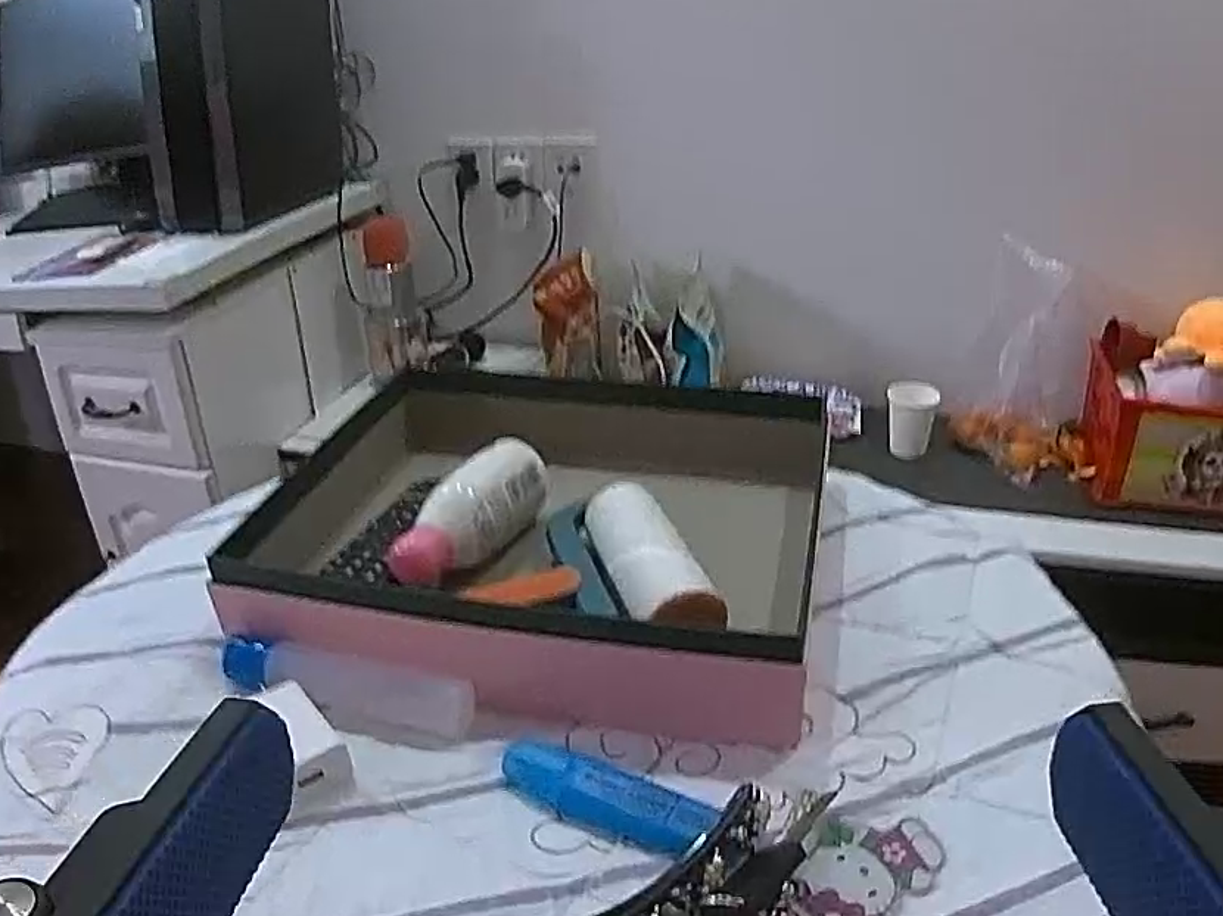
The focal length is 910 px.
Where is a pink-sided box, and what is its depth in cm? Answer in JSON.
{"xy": [736, 464], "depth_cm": 56.0}
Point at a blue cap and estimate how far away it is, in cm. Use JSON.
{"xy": [243, 657], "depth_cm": 38.2}
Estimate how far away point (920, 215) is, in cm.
121.6
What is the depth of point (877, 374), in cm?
133.7
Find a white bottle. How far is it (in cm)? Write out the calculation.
Pixel: (489, 498)
Endpoints: (439, 483), (496, 552)
Span in the image = sqrt((496 - 439)**2 + (552 - 483)**2) = 89 px
True span ~ 4.7 cm
Depth = focal length * true span / span in the image = 910 * 4.7 / 89 = 48.1 cm
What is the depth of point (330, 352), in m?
1.32
